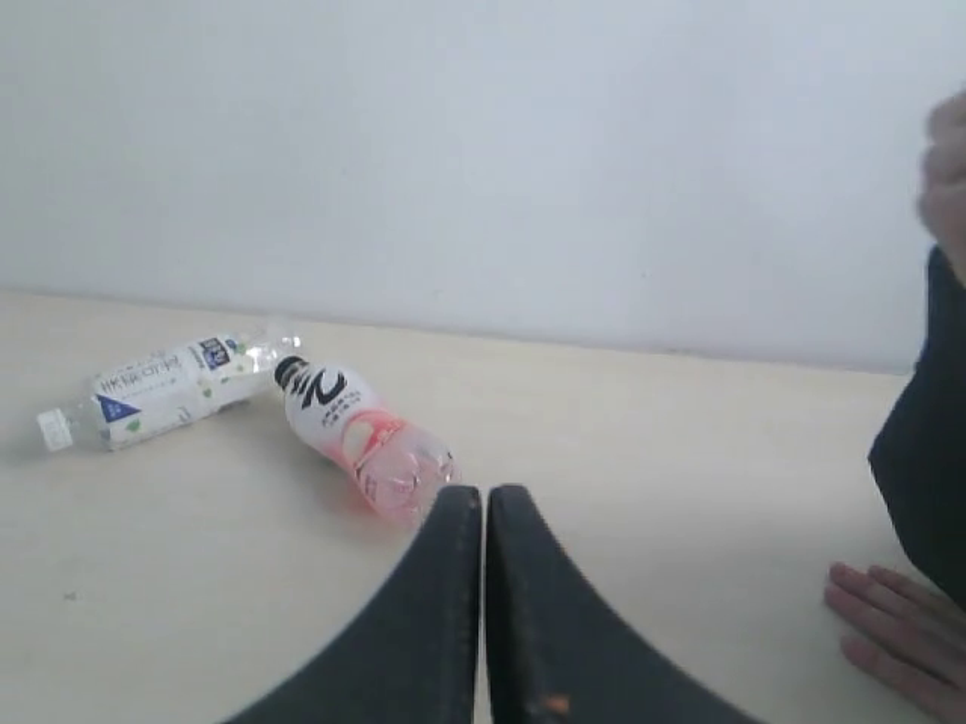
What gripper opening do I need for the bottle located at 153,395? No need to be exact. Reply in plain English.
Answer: About 65 mm, judging by the image.
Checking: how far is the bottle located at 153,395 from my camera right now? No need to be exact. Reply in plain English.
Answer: Maybe 597 mm.
